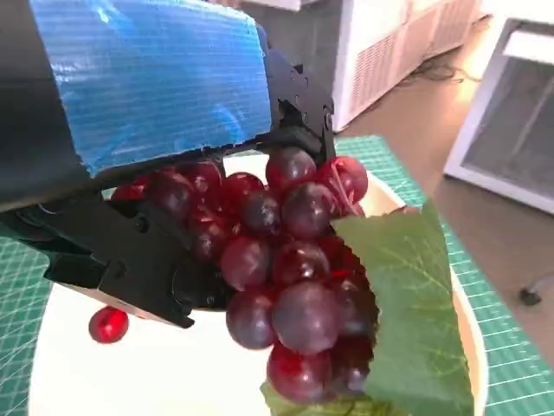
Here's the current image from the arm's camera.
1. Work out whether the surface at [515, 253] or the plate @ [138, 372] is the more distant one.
the surface at [515, 253]
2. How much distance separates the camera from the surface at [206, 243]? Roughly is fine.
approx. 10 cm
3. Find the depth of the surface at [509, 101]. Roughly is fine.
approx. 129 cm
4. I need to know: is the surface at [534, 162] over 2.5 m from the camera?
no
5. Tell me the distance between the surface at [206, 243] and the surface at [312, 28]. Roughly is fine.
approx. 177 cm
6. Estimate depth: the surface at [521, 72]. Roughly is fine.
approx. 120 cm
